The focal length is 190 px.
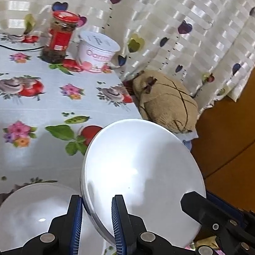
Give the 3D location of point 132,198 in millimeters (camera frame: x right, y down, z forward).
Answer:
(6, 65, 168)

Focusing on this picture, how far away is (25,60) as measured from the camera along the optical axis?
16.05 inches

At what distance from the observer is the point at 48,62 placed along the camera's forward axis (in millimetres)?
443

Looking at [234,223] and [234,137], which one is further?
[234,137]

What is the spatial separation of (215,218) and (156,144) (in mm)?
89

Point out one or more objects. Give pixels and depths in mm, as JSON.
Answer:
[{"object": "red lid", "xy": [66, 16], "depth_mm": 371}, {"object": "white tub", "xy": [96, 52], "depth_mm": 454}]

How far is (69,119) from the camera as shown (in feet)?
1.150

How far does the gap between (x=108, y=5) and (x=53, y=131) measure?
0.452 m

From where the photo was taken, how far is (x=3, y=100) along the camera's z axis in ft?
0.986

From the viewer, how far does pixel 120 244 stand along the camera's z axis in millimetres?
74

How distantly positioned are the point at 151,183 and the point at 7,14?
56.1 centimetres

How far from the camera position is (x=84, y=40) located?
0.440 metres

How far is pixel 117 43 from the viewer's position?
56.2 centimetres

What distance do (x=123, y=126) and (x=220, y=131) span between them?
3.022ft

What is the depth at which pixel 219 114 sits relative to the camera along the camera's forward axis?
3.081ft

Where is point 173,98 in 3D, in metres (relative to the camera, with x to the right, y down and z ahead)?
(0.173, -0.110, 0.697)

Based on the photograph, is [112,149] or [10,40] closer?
[112,149]
